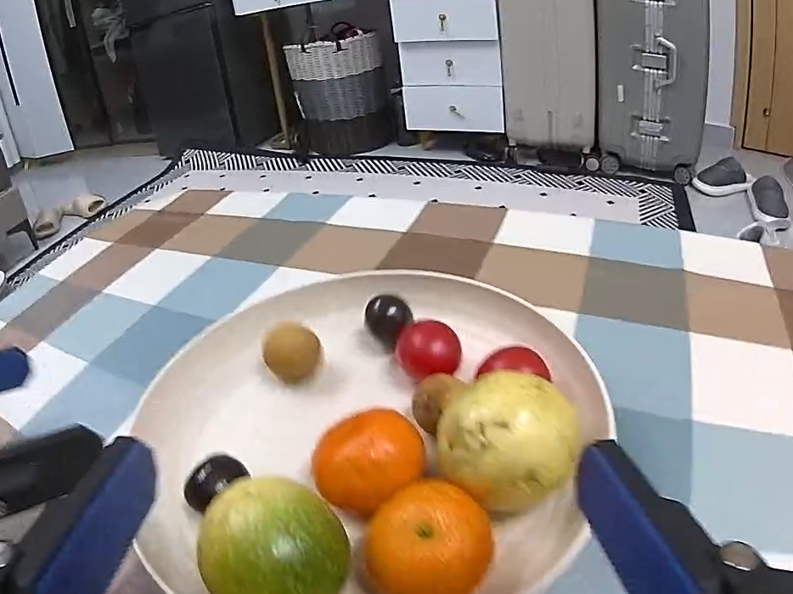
**teleop here, will the brown fruit near [292, 353] fit between the pads at 64 mm open?**
Yes.

**Say the depth of the fruit bowl near [212, 399].**
242 mm.

**What is the true 3D distance from the fruit bowl near [212, 399] to the brown fruit near [292, 353]?**
47 mm.

